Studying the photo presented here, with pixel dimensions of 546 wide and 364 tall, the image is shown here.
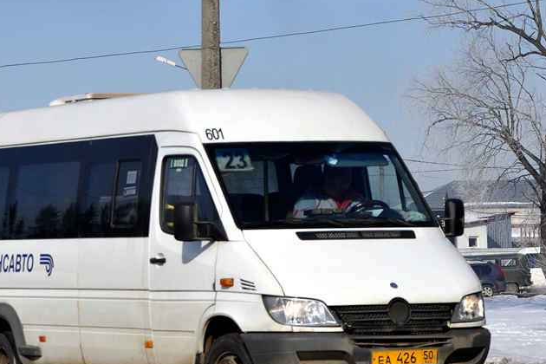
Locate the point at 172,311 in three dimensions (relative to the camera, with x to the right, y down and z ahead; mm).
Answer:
(-838, 1085, 10608)

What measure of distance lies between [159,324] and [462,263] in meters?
2.59

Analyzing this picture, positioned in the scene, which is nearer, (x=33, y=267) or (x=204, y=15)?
(x=33, y=267)

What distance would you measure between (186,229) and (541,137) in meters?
23.8

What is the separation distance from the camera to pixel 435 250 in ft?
33.7

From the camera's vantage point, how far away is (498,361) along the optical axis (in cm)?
1453

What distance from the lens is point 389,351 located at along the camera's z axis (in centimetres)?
959

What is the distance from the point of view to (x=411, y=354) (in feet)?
31.7

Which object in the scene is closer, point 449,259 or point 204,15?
point 449,259

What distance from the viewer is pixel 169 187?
1085cm

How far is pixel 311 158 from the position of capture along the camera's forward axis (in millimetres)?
10629

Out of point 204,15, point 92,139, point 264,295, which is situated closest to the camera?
point 264,295

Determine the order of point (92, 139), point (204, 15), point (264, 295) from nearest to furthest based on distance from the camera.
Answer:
point (264, 295) → point (92, 139) → point (204, 15)

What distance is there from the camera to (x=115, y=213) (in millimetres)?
11346

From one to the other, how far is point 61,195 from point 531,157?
22.7m

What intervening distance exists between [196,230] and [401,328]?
182 centimetres

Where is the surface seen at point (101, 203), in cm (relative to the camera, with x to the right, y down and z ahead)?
(-156, 19, 1153)

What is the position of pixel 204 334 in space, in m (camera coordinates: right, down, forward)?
(-0.55, 1.24, 10.33)

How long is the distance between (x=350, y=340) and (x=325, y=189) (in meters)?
1.50

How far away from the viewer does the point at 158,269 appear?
10779mm

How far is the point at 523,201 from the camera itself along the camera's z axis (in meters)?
41.7

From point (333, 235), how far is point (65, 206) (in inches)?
125

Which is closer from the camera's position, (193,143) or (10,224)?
(193,143)
